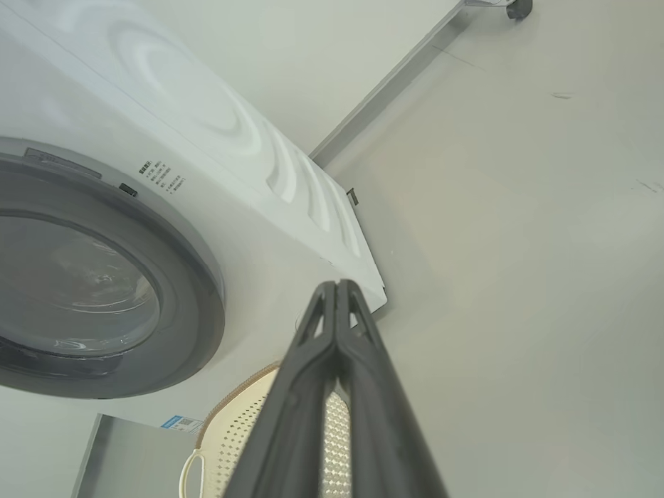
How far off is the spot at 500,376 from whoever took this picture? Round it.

39 centimeters

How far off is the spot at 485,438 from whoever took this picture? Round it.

37 centimeters

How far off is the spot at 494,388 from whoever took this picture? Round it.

39 centimeters

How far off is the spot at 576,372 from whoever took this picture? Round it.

34 centimeters

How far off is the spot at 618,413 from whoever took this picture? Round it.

30 centimeters

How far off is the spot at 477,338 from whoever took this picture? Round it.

43 centimeters

